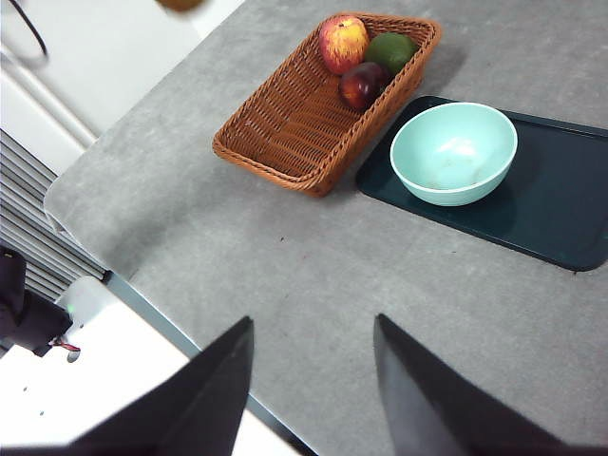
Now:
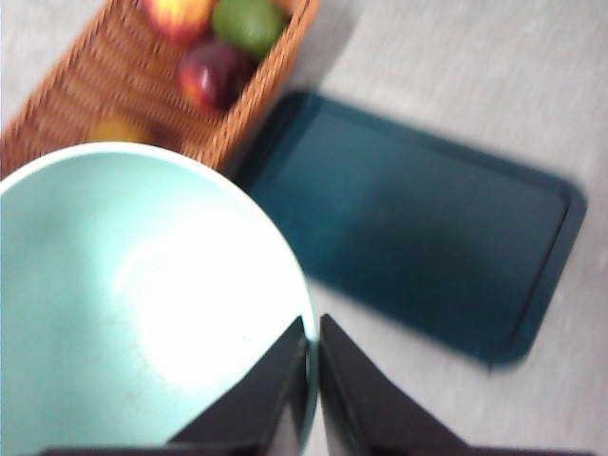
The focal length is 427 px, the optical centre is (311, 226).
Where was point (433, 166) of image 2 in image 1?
[527, 137]
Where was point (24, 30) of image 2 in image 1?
[231, 78]
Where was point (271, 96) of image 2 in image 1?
[403, 99]
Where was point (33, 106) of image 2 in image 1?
[246, 107]
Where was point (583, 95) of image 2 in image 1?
out of view
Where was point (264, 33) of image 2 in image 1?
[401, 56]
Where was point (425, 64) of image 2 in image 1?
[520, 75]
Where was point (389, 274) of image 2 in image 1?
[489, 205]
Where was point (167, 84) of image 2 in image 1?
[328, 100]
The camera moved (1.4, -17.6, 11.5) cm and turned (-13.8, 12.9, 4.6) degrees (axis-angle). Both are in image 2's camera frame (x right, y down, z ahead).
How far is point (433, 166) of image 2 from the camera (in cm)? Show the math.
Same point in image 1: (527, 137)
Lens distortion: small
With the camera's turn undone = (527, 137) rotated by (13.8, -12.9, -4.6) degrees = (418, 20)
Shift in y = 20 - 166 = -146 px
Pixels from centre = 20 - 226 = -206 px
Depth = (focal length * move down - pixels from centre * move ahead) / shift = (427 * (-17.6) - (-206) * 11.5) / (-146) = (-7515.2 - (-2369)) / (-146) = -5146.2 / (-146) = 35.2 cm
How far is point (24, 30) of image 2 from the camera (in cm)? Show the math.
Same point in image 1: (231, 78)
Lens distortion: small
With the camera's turn undone = (231, 78) rotated by (13.8, -12.9, -4.6) degrees = (87, -56)
Shift in y = -56 - 30 = -86 px
Pixels from centre = -56 - 226 = -282 px
Depth = (focal length * move down - pixels from centre * move ahead) / shift = (427 * (-17.6) - (-282) * 11.5) / (-86) = (-7515.2 - (-3243)) / (-86) = -4272.2 / (-86) = 49.7 cm
